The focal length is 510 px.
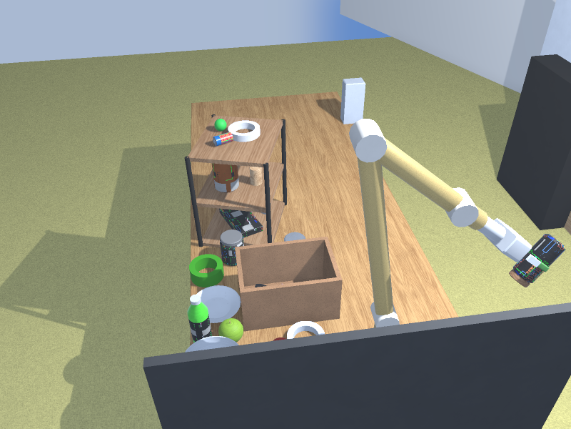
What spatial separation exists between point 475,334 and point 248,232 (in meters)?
1.070

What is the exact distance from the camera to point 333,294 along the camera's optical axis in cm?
151.3

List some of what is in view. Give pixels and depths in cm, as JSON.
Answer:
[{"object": "box", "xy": [242, 222], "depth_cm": 191.7}, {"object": "jar", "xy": [229, 245], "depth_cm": 172.2}]

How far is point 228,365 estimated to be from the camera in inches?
34.98

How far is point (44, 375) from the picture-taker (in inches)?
90.32

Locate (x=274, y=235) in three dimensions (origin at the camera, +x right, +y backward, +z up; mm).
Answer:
(-41, -1888, -79)

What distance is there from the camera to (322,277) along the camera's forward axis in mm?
1728

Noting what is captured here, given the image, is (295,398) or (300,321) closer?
(295,398)

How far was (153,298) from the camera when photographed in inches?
104.44

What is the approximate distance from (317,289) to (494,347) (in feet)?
1.975

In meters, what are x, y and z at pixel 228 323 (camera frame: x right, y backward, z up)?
(-0.169, -1.491, -0.321)

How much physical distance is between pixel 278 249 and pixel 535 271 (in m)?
0.742

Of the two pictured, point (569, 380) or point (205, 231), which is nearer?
point (205, 231)

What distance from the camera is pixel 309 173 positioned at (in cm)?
224.4

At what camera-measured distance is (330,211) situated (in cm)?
202.3

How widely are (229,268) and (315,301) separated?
1.279 feet

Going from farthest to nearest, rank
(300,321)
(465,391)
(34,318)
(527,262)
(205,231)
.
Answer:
1. (34,318)
2. (205,231)
3. (300,321)
4. (527,262)
5. (465,391)

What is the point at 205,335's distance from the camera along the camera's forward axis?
1.490 meters
